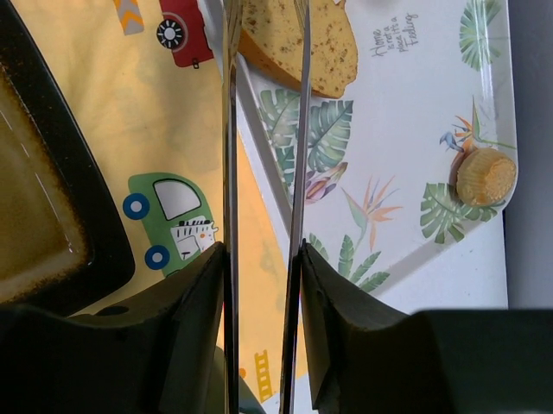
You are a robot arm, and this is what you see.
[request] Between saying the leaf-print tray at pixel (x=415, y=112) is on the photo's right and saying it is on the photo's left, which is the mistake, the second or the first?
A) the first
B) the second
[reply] B
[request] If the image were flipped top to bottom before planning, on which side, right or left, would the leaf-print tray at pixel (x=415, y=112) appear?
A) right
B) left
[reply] A
